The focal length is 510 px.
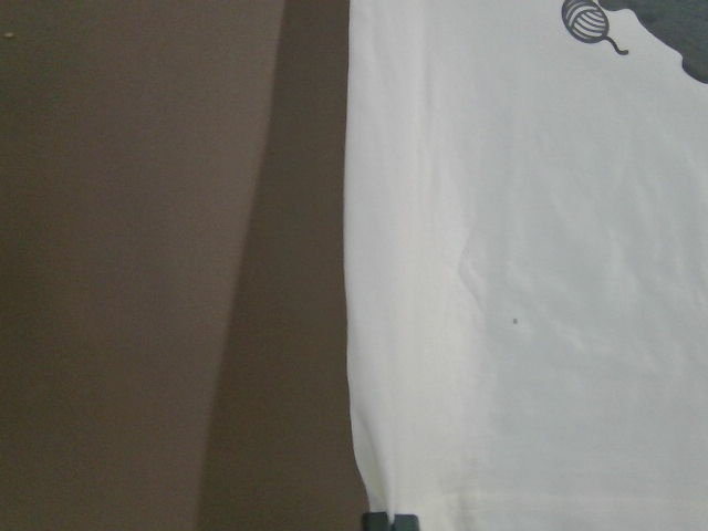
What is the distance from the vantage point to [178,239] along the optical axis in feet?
0.736

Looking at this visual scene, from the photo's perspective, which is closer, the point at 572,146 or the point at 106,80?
the point at 106,80

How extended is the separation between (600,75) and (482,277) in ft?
0.462

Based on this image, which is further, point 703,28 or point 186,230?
point 703,28

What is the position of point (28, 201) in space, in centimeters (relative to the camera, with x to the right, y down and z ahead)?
(-13.5, -2.8, 21.2)

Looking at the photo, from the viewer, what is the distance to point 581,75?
287 mm

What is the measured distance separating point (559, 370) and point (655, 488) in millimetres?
79

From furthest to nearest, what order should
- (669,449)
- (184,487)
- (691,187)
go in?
(691,187)
(669,449)
(184,487)

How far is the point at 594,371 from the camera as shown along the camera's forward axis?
0.858ft

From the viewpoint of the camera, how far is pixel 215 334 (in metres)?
0.222

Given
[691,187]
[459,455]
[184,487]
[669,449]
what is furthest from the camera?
[691,187]

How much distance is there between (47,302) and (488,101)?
0.228 metres

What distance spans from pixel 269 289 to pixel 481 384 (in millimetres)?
110

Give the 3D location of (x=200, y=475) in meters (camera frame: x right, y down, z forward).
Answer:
(-0.063, 0.085, 0.211)

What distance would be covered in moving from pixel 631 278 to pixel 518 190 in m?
0.078

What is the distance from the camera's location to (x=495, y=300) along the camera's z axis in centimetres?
25.4

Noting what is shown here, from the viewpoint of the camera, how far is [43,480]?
19.6 centimetres

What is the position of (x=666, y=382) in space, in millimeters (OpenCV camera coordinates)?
(165, 60, 271)

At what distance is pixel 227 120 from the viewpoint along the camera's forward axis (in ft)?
0.779

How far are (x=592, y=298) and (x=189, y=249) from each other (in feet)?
0.660

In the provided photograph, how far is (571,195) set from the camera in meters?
0.273

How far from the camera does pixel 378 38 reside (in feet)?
0.841

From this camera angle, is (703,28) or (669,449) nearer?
(669,449)
